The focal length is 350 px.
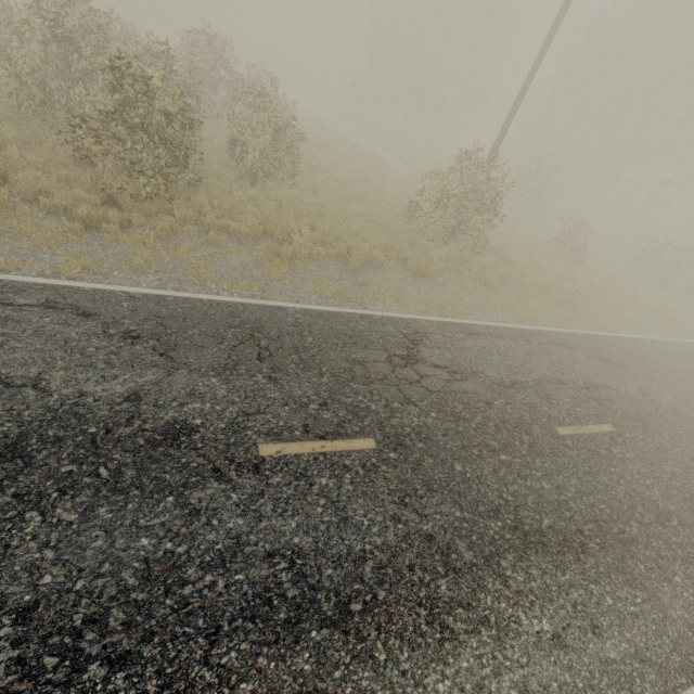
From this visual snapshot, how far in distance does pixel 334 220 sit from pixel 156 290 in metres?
6.89

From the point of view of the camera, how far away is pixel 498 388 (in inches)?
293

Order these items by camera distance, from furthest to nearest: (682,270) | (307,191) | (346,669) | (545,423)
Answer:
(682,270) → (307,191) → (545,423) → (346,669)

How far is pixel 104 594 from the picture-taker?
323cm

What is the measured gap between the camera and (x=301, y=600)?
366 cm

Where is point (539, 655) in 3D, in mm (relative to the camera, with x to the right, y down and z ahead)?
(2206, 3535, 3977)

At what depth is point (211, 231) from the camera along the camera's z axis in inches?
347

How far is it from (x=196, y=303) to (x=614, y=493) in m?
8.43

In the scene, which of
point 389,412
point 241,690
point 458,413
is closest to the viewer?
point 241,690

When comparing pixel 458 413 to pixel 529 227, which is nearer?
pixel 458 413

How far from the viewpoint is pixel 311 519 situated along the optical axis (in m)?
4.27

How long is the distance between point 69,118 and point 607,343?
628 inches

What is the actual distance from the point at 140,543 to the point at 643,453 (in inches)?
359

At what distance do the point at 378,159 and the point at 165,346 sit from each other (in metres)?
21.6

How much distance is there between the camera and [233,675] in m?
3.12

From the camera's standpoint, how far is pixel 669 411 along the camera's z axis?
350 inches

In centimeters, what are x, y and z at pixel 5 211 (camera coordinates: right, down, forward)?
(-714, -283, 726)

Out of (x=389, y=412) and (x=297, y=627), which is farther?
(x=389, y=412)

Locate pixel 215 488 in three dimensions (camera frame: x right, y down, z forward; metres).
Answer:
(-1.60, 1.71, 4.20)

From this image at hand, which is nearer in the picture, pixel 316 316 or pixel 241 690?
pixel 241 690

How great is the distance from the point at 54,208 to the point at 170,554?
835 cm

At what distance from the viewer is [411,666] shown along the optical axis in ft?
11.6

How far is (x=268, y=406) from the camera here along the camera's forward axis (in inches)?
210
